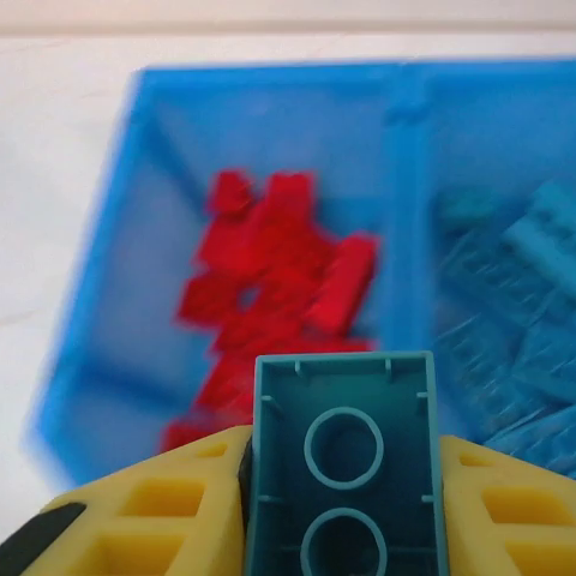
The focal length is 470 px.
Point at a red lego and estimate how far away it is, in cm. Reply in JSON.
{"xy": [335, 306], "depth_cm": 28.6}
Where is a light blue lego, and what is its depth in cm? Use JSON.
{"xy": [570, 443], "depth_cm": 25.7}
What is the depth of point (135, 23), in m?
0.436
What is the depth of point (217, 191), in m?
0.325
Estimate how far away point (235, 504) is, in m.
0.070
